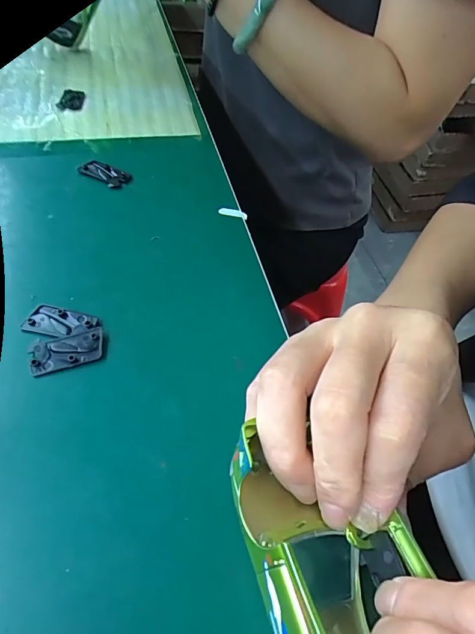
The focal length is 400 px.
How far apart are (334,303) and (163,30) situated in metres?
0.489

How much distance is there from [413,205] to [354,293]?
0.397 metres

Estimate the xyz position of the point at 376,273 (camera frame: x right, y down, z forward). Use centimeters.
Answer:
(44.3, -13.7, 127.0)

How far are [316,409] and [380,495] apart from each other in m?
0.040

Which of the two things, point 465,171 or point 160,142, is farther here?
point 465,171

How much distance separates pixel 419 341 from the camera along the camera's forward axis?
141 millimetres

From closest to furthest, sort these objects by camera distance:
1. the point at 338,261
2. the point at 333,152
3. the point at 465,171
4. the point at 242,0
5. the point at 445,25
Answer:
1. the point at 445,25
2. the point at 242,0
3. the point at 333,152
4. the point at 338,261
5. the point at 465,171

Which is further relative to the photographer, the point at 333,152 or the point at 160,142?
the point at 333,152

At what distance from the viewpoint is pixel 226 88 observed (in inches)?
18.37

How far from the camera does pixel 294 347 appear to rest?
15.0 cm

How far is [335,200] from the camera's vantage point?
1.666 ft

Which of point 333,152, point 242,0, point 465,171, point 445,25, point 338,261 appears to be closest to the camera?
point 445,25

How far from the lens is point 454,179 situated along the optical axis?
4.162ft

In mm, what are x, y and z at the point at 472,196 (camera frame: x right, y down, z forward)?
(175, -90, 296)

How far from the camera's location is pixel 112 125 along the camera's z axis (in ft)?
1.035

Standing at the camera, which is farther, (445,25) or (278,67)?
(278,67)

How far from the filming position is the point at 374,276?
126.5cm

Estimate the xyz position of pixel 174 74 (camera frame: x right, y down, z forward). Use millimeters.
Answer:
(-59, -227, 373)

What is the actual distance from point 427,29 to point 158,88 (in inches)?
8.57

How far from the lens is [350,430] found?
0.124 m

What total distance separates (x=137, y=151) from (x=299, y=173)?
9.42 inches

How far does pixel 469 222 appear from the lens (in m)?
0.283

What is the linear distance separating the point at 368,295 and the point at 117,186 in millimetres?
1080
